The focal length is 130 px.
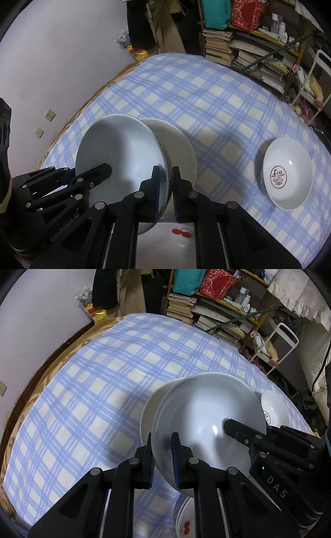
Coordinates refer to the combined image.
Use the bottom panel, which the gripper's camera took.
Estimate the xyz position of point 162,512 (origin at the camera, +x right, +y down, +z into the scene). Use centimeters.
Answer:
(-0.1, 16.9, 14.6)

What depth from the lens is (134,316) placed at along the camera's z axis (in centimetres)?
35.4

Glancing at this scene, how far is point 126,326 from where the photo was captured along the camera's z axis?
12.63 inches

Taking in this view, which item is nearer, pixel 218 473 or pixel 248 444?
pixel 218 473

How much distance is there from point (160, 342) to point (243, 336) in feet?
2.701

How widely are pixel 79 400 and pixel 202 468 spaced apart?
0.227 meters

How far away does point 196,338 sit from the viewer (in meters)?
0.312

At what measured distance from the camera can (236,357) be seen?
31.5cm

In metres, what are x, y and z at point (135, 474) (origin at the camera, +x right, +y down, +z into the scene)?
(-0.017, 0.045, 0.071)

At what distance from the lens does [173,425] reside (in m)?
0.127

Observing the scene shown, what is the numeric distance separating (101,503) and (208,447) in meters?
0.126

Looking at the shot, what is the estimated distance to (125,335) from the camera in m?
0.286

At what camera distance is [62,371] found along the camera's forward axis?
229mm

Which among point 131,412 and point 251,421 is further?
point 131,412

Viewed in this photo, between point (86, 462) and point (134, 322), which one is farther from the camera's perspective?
point (134, 322)

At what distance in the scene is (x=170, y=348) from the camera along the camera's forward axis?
10.97 inches

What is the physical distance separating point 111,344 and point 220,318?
33.19 inches

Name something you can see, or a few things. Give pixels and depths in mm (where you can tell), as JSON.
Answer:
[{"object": "white metal cart", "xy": [277, 345]}, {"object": "blue checked tablecloth", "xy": [93, 397], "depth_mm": 205}]
